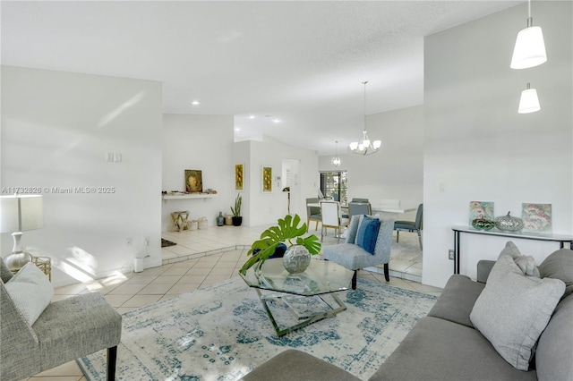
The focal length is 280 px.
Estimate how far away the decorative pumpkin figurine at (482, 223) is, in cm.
288.3
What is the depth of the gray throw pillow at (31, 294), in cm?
159.3
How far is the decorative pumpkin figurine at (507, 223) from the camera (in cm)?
275.8
